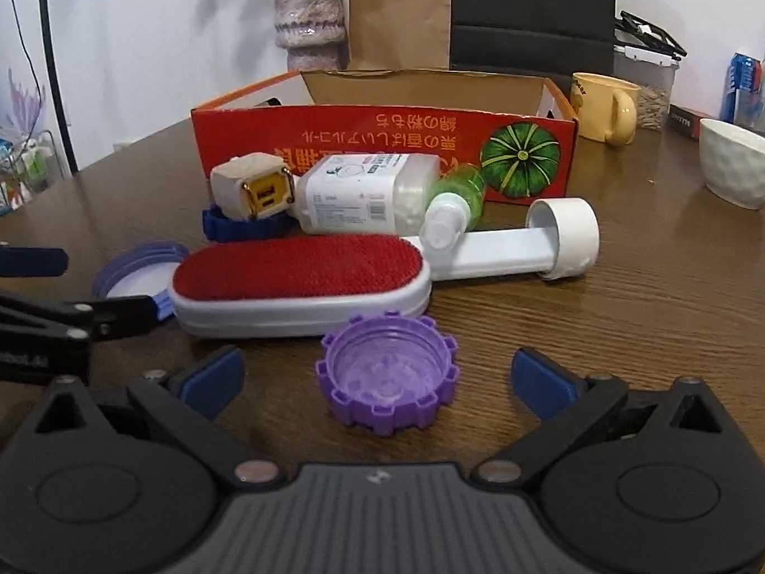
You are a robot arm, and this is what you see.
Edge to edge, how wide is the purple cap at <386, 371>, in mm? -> around 50 mm
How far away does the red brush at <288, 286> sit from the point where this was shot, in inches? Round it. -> around 7 in
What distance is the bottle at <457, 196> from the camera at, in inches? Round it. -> around 8 in
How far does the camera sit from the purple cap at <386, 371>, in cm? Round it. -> around 15 cm
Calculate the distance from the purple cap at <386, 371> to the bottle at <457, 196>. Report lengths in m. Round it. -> around 0.11 m
